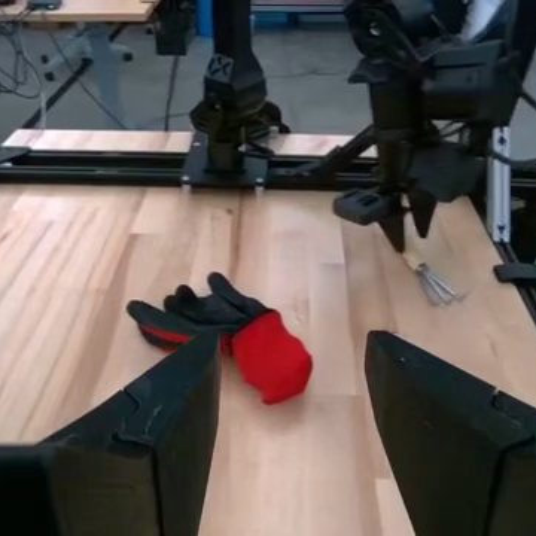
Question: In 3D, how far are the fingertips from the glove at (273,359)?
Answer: 32.2 cm

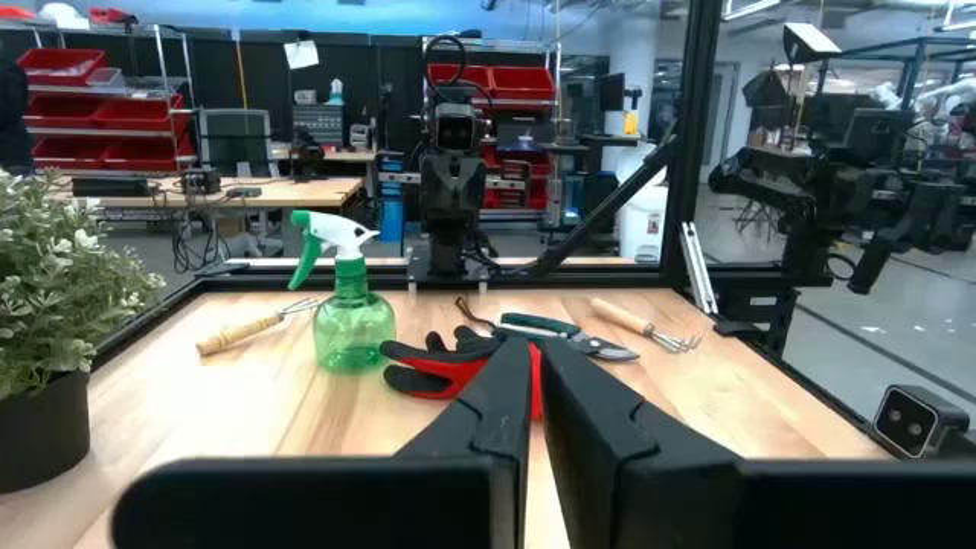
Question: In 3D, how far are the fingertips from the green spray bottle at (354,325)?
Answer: 41.9 cm

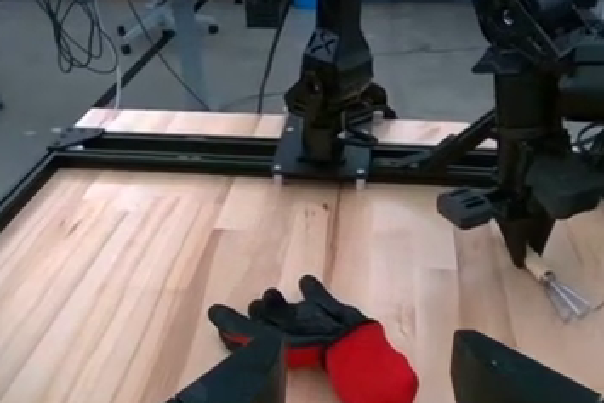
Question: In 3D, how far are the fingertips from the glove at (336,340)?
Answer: 33.9 cm

